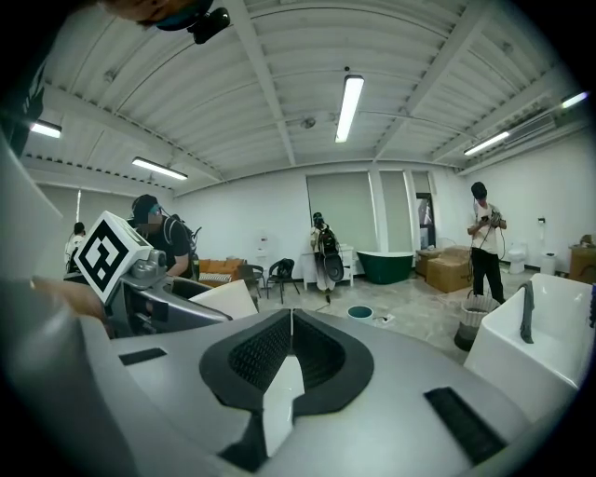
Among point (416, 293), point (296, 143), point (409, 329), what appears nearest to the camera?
point (409, 329)

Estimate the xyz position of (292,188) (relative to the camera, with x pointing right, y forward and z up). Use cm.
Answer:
(-8.6, 303.6, 110.4)

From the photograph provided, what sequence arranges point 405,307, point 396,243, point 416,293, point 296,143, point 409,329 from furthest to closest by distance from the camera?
point 396,243 → point 296,143 → point 416,293 → point 405,307 → point 409,329

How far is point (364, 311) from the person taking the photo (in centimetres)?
41.9

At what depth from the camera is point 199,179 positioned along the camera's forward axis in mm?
3022

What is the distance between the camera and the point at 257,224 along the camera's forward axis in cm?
310.4

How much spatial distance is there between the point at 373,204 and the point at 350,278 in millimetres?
1730

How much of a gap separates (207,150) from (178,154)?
1.671 ft

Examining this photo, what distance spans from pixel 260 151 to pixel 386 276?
3.388m

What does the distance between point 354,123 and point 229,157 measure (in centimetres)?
236.4

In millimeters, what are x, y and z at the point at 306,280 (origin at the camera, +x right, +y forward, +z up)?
(194, 2625, -818)

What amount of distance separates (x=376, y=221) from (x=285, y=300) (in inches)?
99.58

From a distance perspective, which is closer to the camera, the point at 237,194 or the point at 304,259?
the point at 304,259

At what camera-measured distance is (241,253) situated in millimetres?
3158

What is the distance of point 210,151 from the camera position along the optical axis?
6.820 ft

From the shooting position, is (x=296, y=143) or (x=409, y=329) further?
(x=296, y=143)

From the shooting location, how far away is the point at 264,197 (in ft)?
10.097

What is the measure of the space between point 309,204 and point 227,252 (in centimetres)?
222.9

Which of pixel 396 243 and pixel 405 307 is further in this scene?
pixel 396 243

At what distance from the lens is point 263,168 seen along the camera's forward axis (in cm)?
287.5

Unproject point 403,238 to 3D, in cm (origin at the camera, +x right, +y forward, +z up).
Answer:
(252.7, 286.3, 0.3)

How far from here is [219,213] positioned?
3170 millimetres

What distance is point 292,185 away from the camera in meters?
3.033
